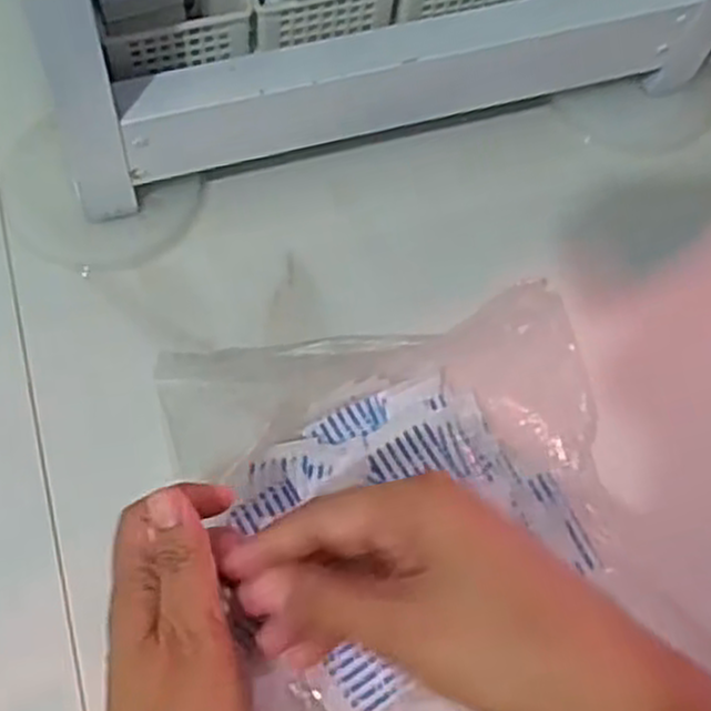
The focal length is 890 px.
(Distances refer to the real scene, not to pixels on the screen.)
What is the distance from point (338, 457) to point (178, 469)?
7.7 cm

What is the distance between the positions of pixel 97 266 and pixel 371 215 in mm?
152

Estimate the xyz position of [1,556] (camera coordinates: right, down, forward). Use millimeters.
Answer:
(-162, 92, 405)

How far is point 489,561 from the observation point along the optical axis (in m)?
0.269

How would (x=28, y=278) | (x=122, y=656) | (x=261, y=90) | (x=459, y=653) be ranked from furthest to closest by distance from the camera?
1. (x=28, y=278)
2. (x=261, y=90)
3. (x=122, y=656)
4. (x=459, y=653)

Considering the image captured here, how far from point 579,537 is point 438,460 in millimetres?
73

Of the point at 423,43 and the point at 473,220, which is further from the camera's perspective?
the point at 473,220

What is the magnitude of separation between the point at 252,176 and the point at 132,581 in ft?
0.836

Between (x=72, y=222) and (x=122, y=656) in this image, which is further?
(x=72, y=222)

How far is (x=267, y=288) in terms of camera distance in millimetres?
469

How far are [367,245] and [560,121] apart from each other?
0.468 feet

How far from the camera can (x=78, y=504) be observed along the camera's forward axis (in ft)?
1.369

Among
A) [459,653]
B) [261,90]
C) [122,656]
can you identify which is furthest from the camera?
[261,90]

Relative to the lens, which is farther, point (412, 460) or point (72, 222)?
point (72, 222)

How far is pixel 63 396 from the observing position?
438 mm

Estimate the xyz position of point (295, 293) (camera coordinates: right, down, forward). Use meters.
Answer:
(-0.032, -0.033, 0.470)

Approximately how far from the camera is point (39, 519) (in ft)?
1.356

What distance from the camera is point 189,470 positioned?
1.398 ft

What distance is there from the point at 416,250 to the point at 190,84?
0.152m

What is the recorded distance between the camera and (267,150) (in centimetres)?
48.2

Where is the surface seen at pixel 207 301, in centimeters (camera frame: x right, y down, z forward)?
(-7.7, -2.8, 46.0)

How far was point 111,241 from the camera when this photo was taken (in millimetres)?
468

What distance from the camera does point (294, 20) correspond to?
0.438m
